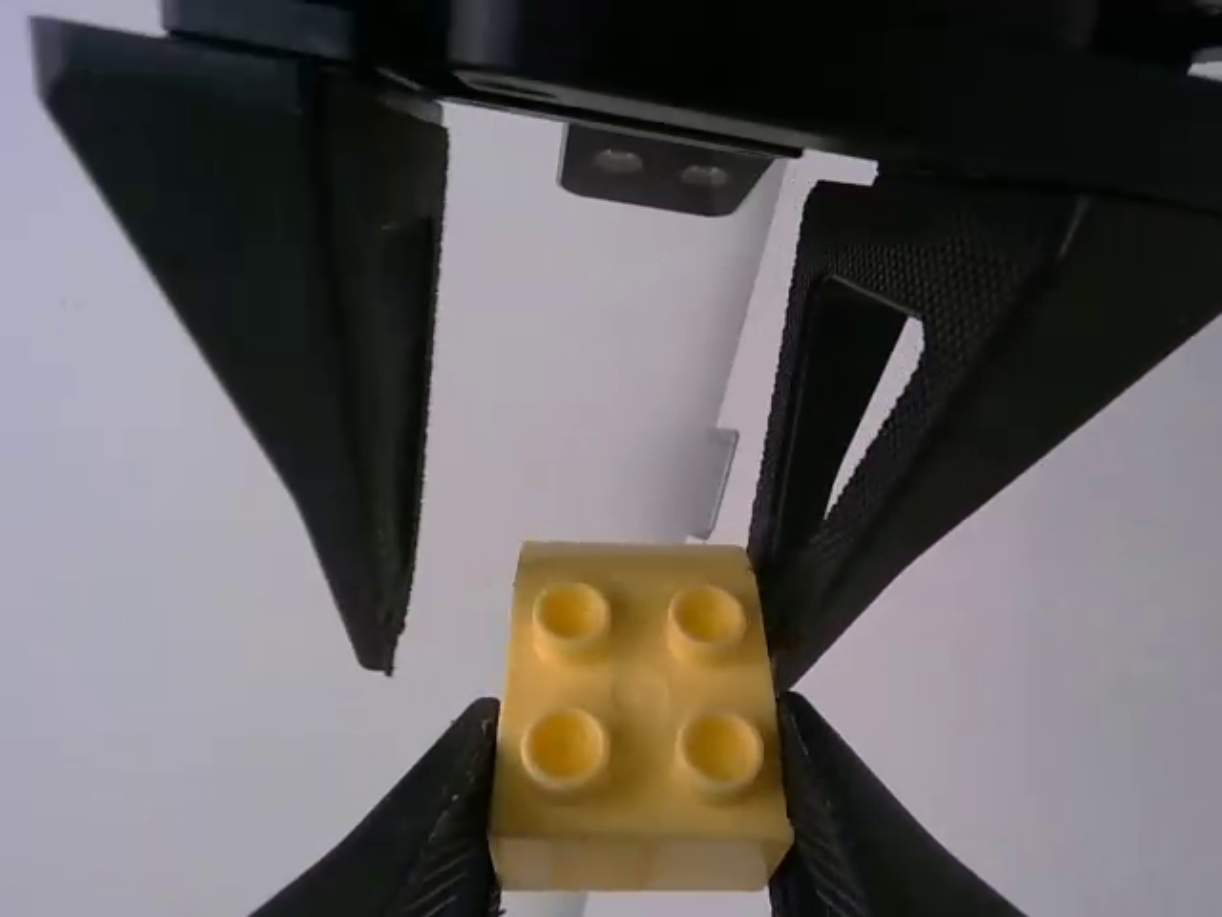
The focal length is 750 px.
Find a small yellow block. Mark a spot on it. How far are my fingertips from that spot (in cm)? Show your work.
Where the fingertips would meet: at (631, 736), depth ≈ 9.5 cm
Small yellow block: at (638, 759), depth ≈ 8.5 cm
Forward = object depth − fingertip depth = 8.5 − 9.5 = -1.0 cm
Right of the fingertips ≈ 0.1 cm
Down from the fingertips ≈ -0.1 cm
Straight-line distance = √(forward² + right² + down²) = √((-1.0)² + 0.1² + (-0.1)²) = 1.0 cm
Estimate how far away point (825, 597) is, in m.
0.093
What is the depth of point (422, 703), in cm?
43.7
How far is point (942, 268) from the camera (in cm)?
7.2
